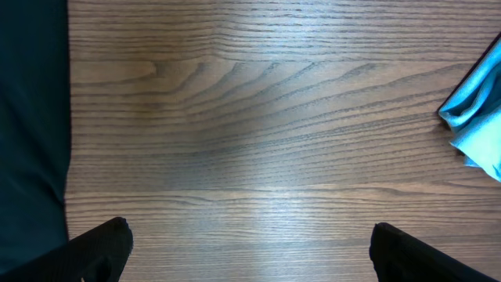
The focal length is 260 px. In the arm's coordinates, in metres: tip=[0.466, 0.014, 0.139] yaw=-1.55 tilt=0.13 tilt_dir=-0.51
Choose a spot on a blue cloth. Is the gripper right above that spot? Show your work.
Blue cloth: pixel (470, 110)
Spot straight below the gripper: (240, 124)
Gap right in the image ≈ 0.215 m
Gap up in the image ≈ 0.014 m
Image right, in the arm's axes = (cos(yaw), sin(yaw)) = (cos(-1.55), sin(-1.55)) = (0.021, -1.000)
Image up, in the arm's axes = (-sin(yaw), cos(yaw)) = (1.000, 0.021)
Move = gap right × image right + gap up × image up = 0.215 × (0.021, -1.000) + 0.014 × (1.000, 0.021) = (0.019, -0.215) m
Goal = tip + move = (0.466, 0.014) + (0.019, -0.215) = (0.485, -0.201) m
Distance to move = √(0.019² + (-0.215)²) = 0.216 m
Lined up (within 0.02 m)? 0.216 ≥ 0.02, so no
